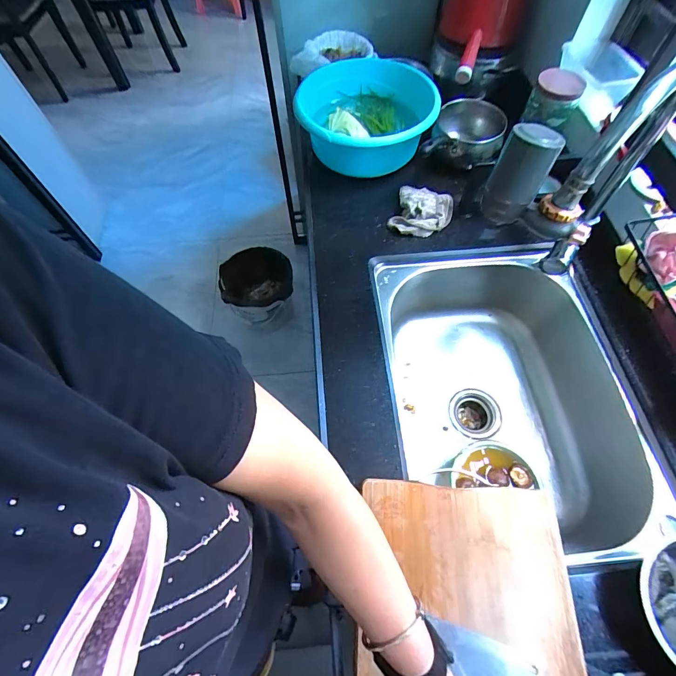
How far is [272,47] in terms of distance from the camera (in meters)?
1.428

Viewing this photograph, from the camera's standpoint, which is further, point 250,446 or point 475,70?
point 475,70

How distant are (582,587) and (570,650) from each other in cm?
8.1

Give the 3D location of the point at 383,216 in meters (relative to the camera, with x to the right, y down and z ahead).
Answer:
(0.100, -0.267, 0.819)

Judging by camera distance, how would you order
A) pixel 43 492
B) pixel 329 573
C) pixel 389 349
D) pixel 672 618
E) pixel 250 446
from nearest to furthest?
pixel 43 492, pixel 250 446, pixel 329 573, pixel 672 618, pixel 389 349

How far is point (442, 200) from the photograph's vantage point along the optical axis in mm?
797

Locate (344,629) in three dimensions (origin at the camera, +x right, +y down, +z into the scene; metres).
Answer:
(0.009, 0.371, 0.474)

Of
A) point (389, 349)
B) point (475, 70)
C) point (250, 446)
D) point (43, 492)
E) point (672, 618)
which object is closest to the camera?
point (43, 492)

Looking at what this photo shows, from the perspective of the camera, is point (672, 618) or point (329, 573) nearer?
point (329, 573)

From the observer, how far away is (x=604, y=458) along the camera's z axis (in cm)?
69.9

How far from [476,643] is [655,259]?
0.555 meters

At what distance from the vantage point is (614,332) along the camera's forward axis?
674 mm

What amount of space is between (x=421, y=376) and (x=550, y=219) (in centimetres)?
48.7

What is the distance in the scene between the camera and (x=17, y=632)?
4.87 inches

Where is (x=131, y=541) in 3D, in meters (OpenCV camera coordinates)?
(-0.082, 0.081, 0.148)

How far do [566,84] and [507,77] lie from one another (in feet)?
0.596

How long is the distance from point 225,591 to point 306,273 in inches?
60.50

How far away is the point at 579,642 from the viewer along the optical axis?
0.454 meters

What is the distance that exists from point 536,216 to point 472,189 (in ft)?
1.149

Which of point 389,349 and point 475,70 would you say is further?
point 475,70

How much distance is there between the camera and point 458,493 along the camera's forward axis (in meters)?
0.534

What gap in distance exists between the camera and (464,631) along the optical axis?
0.460 m

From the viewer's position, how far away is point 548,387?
835mm
